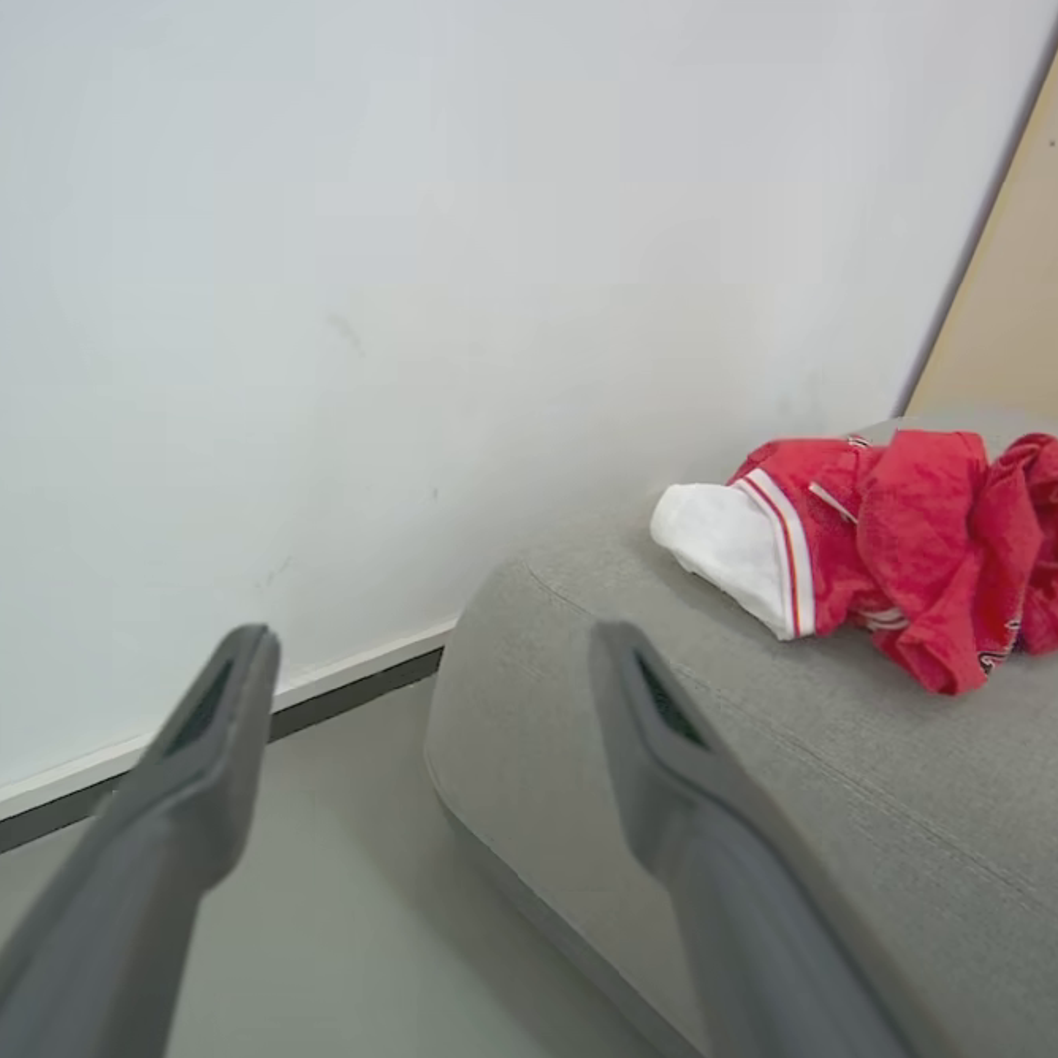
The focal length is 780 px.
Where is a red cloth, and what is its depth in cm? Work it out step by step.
Position in the image: (962, 551)
Opposite edges: (930, 432), (950, 693)
Apparent size = √((950 − 930)² + (693 − 432)²) = 262 px
Physical size ≈ 14.8 cm
Depth = focal length × physical size / apparent size = 780 × 14.8 / 262 = 44.1 cm
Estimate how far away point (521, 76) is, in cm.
63.2
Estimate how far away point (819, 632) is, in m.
0.453
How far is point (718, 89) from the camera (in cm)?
77.8
